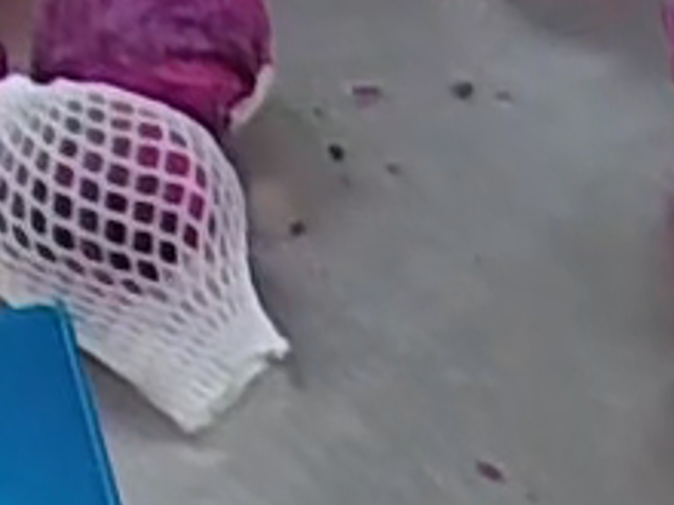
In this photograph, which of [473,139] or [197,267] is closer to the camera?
[197,267]

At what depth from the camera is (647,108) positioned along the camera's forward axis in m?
0.927

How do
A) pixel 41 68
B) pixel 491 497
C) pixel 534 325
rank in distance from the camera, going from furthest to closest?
pixel 41 68
pixel 534 325
pixel 491 497

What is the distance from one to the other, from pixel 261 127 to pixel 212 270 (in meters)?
0.154

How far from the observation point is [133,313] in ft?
2.602

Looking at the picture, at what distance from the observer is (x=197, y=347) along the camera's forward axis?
79.9 centimetres

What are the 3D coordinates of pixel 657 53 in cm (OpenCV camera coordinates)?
(16.5, -10.2, 96.9)

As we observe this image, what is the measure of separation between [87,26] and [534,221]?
23.3cm

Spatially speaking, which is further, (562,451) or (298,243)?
(298,243)

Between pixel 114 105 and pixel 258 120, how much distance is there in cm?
14.4

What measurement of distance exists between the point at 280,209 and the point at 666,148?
0.190 meters

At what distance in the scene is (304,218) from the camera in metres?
0.924

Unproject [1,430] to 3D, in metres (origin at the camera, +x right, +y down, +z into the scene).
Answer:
(-0.110, 0.058, 0.626)

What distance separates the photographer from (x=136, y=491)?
75.6 cm

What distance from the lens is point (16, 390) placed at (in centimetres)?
64.5

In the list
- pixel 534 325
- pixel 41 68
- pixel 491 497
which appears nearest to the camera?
pixel 491 497

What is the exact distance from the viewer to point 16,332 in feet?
2.199

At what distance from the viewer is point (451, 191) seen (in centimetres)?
92.0

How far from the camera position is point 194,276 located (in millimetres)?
806

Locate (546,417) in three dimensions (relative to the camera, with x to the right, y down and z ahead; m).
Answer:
(0.085, 0.067, 0.769)

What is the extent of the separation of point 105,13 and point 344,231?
156 mm

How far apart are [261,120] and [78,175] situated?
174 millimetres
